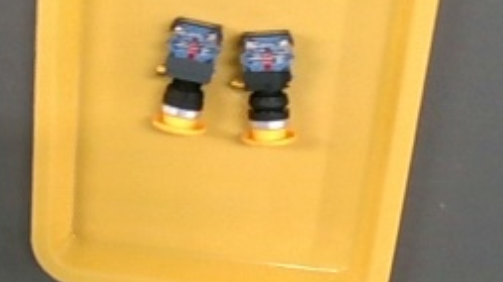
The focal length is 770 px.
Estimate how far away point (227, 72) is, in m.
0.557
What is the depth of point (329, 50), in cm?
54.6
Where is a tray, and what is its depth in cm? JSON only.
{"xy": [102, 56], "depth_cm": 56.2}
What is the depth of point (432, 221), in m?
0.574
